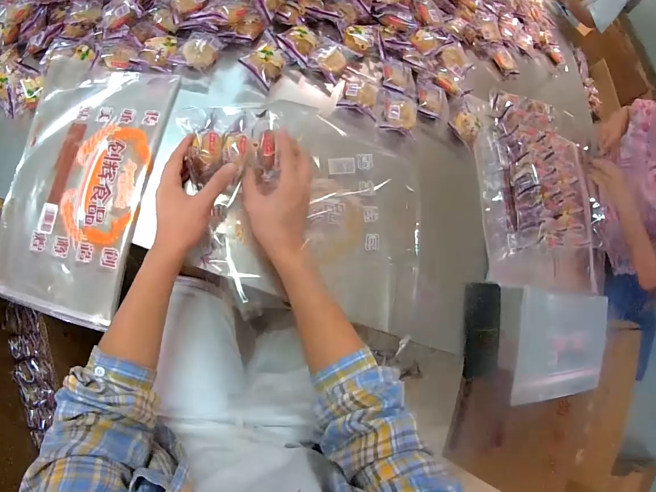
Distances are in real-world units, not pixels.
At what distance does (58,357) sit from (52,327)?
86mm

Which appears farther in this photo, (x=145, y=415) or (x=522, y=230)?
(x=522, y=230)

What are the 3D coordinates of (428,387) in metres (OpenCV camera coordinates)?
(0.455, 0.585, 1.379)

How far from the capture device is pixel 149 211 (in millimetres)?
449

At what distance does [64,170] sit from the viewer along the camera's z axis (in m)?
0.404

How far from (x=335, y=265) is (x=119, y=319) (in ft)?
1.022

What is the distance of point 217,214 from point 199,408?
0.927 ft

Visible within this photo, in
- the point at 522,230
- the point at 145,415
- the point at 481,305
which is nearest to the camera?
the point at 145,415

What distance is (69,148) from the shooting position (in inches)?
16.24

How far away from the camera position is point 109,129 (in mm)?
438

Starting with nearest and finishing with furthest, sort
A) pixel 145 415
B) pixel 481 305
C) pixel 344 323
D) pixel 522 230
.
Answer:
pixel 145 415, pixel 344 323, pixel 481 305, pixel 522 230

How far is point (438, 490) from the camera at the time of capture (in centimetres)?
24.4

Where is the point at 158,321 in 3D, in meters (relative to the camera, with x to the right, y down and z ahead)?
(-0.181, 0.083, 0.343)

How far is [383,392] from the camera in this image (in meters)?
0.350

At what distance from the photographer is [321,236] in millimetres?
523

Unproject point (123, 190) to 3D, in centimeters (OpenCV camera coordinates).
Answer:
(-27.9, -8.1, 42.4)

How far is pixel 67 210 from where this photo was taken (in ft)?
1.305

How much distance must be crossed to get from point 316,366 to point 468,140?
492 millimetres

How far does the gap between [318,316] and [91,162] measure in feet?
1.276

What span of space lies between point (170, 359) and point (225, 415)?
122 mm

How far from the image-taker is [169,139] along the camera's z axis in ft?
1.523
